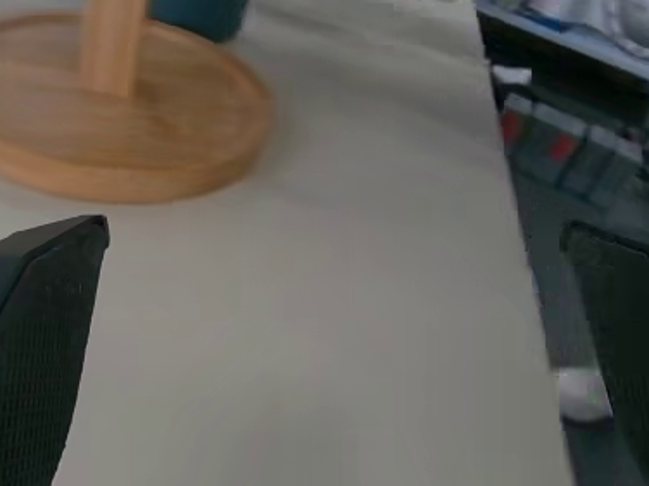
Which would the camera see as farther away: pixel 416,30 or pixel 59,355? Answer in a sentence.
When pixel 416,30 and pixel 59,355 are compared by camera distance, the farther is pixel 416,30.
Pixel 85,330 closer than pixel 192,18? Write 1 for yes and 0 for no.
1
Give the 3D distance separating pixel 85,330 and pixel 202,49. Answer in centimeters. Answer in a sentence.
Measured point to point, pixel 85,330 and pixel 202,49 are 24.0 centimetres apart.
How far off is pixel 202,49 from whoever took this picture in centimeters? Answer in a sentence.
The camera sees pixel 202,49 at a depth of 30.9 centimetres.
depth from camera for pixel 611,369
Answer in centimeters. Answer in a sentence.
Judging by eye, pixel 611,369 is 9.1 centimetres from the camera.
